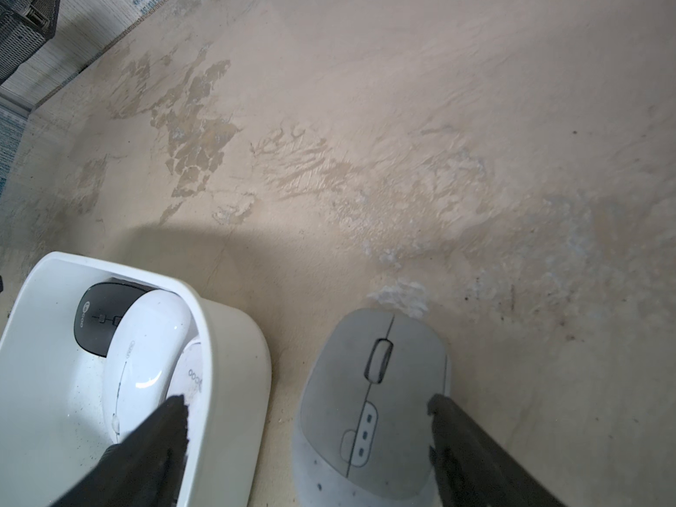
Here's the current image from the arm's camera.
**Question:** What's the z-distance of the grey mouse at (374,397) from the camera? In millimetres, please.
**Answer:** about 126 mm

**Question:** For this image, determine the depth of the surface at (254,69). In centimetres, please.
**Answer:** about 27.4 cm

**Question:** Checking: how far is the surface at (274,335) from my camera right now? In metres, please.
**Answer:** about 0.193 m

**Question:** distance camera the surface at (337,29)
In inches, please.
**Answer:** about 9.5 in

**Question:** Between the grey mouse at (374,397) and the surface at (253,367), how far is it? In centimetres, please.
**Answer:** about 6.9 cm

